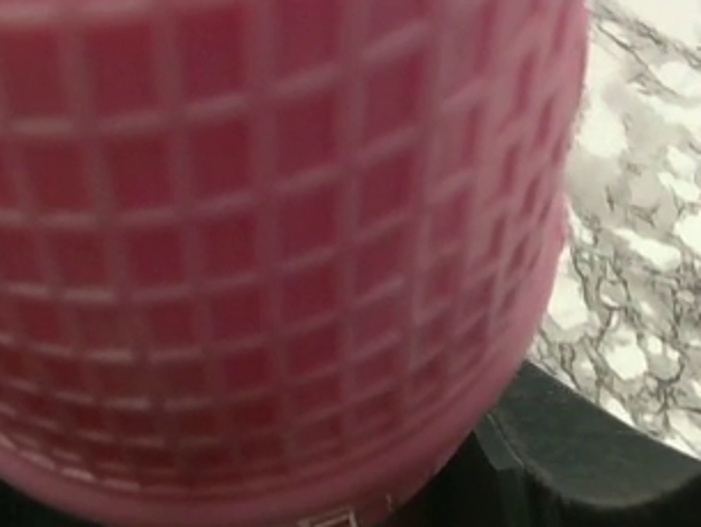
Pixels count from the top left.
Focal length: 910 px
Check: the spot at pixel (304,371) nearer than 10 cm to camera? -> Yes
